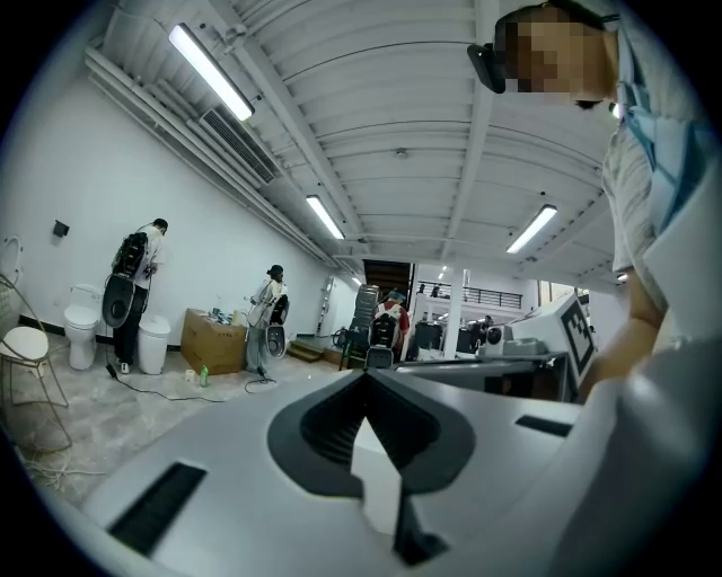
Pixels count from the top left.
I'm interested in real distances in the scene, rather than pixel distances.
Input: How far do you reckon the spot at column 304, row 191 is from the spot at column 466, row 193?
Output: I'd say 2.36 m.
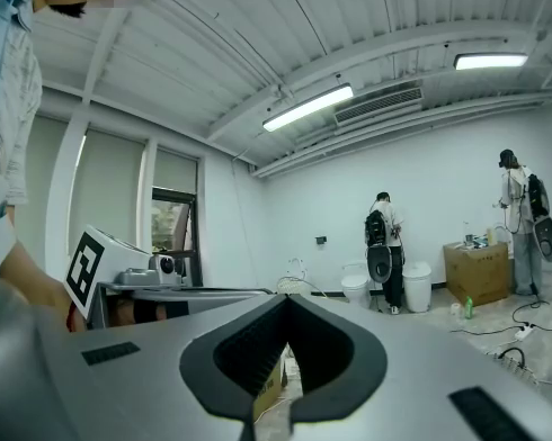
Input: How far do you reckon the spot at column 358, row 304 is from the spot at column 250, row 264?
Output: I'd say 1.81 m.
